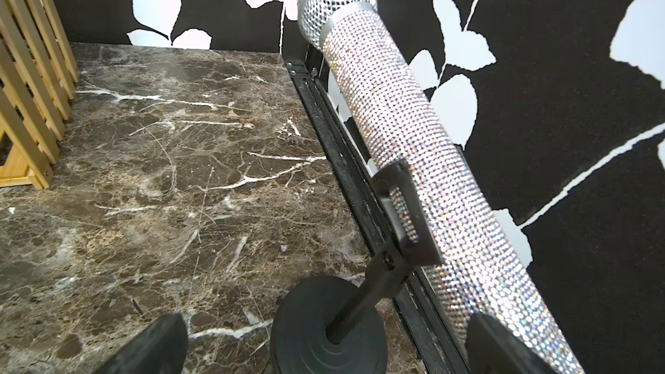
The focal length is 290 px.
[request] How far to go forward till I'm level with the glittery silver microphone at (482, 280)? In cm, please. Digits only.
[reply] 2.3
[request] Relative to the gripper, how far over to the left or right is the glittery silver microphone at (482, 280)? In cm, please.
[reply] 6.5 to the right
